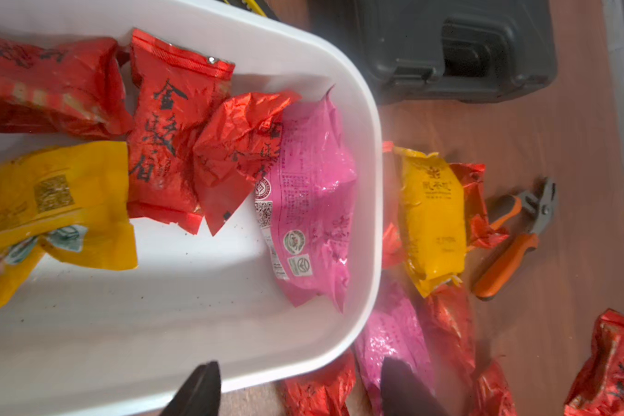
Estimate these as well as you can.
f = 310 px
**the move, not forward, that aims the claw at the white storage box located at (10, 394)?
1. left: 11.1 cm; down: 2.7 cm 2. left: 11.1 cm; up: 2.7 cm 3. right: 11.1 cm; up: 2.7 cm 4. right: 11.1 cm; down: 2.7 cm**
1

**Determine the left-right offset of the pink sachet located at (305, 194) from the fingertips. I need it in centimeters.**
Right: 0.1 cm.

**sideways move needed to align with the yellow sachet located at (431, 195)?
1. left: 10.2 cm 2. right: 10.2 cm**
2

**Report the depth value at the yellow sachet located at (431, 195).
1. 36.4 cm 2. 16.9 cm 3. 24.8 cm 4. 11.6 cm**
3

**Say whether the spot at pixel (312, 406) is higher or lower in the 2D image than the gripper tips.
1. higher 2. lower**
2

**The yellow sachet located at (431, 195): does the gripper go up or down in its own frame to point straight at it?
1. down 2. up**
1

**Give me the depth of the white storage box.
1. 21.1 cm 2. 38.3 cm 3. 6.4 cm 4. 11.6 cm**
4

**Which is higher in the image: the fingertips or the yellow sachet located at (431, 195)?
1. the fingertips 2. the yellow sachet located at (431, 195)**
2

